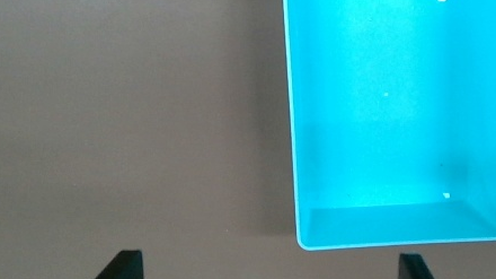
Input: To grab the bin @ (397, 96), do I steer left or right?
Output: Going by the photo, right.
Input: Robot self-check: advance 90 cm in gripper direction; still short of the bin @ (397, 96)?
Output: No
